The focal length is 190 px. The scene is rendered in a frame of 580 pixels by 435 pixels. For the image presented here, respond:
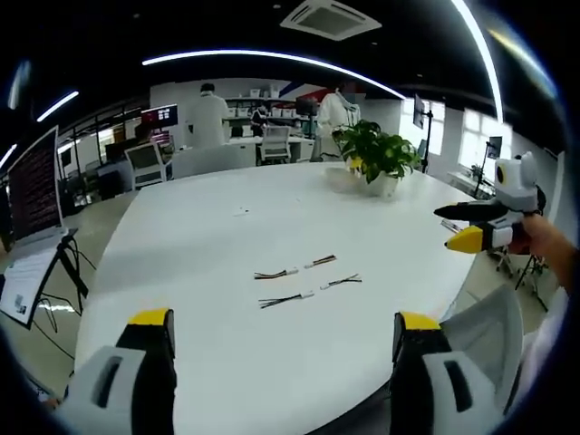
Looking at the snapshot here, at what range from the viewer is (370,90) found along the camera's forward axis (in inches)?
204.68

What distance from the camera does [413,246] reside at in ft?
1.539

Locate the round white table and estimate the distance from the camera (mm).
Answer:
[189, 236], 479 mm

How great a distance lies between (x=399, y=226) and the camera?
0.575m

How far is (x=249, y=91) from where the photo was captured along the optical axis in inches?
198.13

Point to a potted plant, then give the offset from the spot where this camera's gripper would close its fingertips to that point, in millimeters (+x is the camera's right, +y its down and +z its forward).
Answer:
(376, 159), offset (365, -316, 575)

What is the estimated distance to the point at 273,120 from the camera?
529.5cm

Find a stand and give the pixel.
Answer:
(66, 260)

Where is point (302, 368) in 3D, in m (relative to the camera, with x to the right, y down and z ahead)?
(0.019, 0.202, 0.209)

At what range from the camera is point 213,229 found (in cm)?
51.4

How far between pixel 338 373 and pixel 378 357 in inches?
2.73

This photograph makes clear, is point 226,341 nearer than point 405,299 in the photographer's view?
Yes

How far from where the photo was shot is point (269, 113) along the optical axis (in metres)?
5.233

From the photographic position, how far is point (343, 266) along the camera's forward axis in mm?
402

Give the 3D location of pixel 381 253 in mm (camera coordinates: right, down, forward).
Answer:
(237, 77, 446)

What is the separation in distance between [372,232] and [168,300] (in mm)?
552

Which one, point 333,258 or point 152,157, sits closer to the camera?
point 333,258

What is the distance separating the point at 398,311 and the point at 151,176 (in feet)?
8.514

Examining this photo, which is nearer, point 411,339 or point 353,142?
point 411,339

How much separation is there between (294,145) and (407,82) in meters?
4.297
